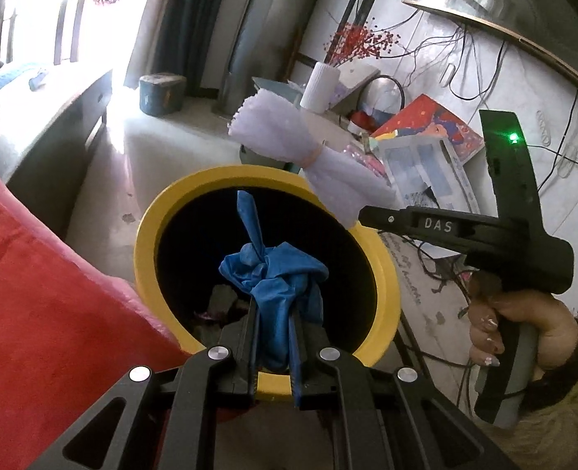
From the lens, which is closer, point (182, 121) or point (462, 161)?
point (462, 161)

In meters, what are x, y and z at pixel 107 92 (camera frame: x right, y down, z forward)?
(-0.963, -0.783, 0.948)

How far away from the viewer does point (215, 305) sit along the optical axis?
1.185ft

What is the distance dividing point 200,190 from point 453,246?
24.9 cm

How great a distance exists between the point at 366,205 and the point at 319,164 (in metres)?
0.05

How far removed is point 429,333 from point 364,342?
21.0cm

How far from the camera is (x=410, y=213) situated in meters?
0.16

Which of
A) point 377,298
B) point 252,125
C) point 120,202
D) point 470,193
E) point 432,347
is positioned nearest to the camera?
point 252,125

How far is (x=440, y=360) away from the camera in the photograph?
0.31 metres

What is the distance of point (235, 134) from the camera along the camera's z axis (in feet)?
0.60

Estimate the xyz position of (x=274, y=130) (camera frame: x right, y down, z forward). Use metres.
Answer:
(-0.010, -0.077, 0.177)

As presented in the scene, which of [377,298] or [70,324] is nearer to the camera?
[70,324]

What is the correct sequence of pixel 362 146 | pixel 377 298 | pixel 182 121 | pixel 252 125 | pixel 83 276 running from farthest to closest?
pixel 182 121 > pixel 362 146 > pixel 377 298 > pixel 252 125 > pixel 83 276

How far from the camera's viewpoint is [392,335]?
0.676 feet

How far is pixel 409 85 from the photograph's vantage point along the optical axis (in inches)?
28.06

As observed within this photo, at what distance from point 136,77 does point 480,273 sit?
2070 millimetres

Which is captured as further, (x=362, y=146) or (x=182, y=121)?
(x=182, y=121)

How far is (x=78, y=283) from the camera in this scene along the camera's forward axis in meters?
0.09

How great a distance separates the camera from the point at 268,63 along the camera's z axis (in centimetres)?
141.8

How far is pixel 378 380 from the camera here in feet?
0.22

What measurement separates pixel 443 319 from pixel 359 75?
963 millimetres

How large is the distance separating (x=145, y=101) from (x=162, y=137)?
1.339ft

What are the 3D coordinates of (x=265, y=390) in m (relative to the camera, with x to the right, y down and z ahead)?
(-0.014, 0.100, 0.141)
